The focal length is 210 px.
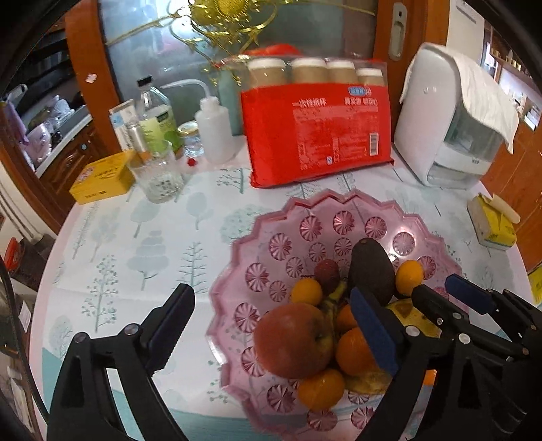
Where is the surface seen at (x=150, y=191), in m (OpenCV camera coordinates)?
(-0.205, -0.065, 0.311)

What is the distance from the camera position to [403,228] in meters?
0.221

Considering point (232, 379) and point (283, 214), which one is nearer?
point (232, 379)

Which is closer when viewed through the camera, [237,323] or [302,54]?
[237,323]

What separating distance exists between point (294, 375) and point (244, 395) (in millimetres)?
42

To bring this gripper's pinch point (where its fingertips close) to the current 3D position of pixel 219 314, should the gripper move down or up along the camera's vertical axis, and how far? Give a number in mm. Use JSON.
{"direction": "down", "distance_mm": 36}

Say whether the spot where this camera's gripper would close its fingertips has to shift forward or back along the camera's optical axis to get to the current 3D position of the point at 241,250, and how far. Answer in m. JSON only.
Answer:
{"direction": "forward", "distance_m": 0.069}

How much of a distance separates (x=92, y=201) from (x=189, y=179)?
263mm

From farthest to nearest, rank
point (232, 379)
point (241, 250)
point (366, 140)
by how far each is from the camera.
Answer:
point (366, 140) > point (241, 250) > point (232, 379)

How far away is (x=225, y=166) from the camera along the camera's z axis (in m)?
0.379

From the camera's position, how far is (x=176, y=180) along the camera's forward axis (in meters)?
0.334

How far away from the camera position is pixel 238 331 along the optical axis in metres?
0.165

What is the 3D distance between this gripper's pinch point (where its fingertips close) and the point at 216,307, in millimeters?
63

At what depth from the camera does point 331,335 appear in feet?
0.503

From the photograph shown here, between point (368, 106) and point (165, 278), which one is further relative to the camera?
point (368, 106)

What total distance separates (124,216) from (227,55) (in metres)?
0.386

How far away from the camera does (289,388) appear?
0.482ft

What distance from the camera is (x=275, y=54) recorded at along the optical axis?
9.02 inches

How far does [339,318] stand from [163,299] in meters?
0.211

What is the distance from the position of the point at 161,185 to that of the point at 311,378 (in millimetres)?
340

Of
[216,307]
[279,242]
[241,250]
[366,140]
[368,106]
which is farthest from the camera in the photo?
[366,140]

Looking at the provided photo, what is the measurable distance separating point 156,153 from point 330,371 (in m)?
0.450

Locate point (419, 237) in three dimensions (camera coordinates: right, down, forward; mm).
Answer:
(186, 9, 209)

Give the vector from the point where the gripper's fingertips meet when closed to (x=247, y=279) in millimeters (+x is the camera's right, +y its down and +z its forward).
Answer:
(-21, 13, 66)

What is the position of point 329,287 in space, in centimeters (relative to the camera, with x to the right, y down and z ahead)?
(6.5, 6.3, 21.4)

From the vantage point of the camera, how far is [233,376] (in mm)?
131

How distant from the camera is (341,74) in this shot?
0.253m
